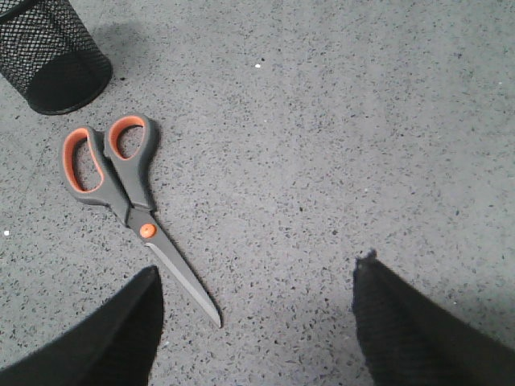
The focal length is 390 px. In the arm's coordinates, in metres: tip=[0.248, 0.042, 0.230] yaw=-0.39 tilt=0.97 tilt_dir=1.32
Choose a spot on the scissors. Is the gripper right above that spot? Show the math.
Scissors: at (122, 190)
Going straight down, the gripper lands at: (309, 363)
Offset right in the picture: about -0.123 m
Offset up in the picture: about 0.121 m
Picture right, in the arm's axes = (cos(yaw), sin(yaw)) = (cos(-0.39), sin(-0.39)) = (0.925, -0.380)
Picture up, in the arm's axes = (-sin(yaw), cos(yaw)) = (0.380, 0.925)
Move = offset right * picture right + offset up * picture up = -0.123 * (0.925, -0.380) + 0.121 * (0.380, 0.925) = (-0.068, 0.159) m
Target = tip + move = (0.248, 0.042) + (-0.068, 0.159) = (0.180, 0.201) m
Length of the move = sqrt((-0.068)^2 + 0.159^2) = 0.173 m
Lined up (within 0.02 m)? 0.173 >= 0.02, so no
